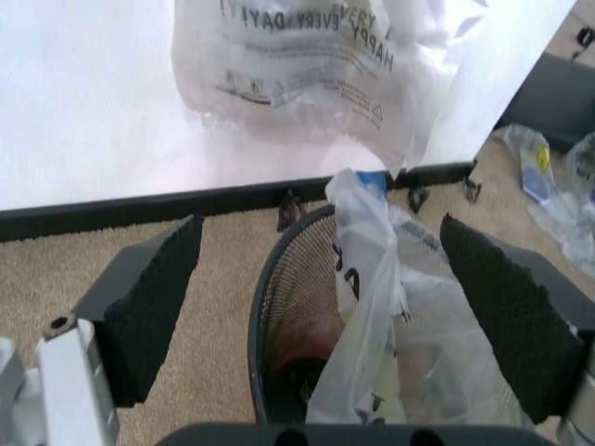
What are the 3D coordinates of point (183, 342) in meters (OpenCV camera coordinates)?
(-0.172, 0.136, 0.460)

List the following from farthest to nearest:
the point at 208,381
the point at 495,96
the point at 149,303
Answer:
the point at 495,96 > the point at 208,381 > the point at 149,303

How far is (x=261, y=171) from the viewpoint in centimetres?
55.4

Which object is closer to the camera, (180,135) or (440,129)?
(180,135)

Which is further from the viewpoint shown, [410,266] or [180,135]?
[180,135]

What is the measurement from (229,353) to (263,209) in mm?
225

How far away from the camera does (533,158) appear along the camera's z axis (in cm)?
85.1

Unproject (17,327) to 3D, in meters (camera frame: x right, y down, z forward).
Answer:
(-0.393, 0.110, 0.422)

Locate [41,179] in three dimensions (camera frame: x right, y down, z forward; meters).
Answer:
(-0.368, -0.048, 0.433)

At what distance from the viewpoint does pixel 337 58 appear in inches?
15.79

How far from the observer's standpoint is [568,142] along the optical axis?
0.895 metres

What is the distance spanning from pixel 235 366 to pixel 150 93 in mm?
318

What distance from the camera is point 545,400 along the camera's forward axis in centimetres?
7.9

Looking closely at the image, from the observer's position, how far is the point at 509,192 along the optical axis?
0.816 meters

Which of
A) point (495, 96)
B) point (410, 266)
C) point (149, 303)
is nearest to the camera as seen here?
point (149, 303)

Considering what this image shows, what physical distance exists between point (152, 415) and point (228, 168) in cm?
30.3

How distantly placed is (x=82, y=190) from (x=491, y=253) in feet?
1.772

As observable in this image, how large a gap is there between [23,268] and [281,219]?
420mm

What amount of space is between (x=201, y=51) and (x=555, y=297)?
0.358m

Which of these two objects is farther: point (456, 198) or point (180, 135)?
point (456, 198)

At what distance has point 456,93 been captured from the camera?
0.588 meters

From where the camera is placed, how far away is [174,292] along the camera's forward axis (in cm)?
10.2

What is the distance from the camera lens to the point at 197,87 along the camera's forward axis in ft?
1.219
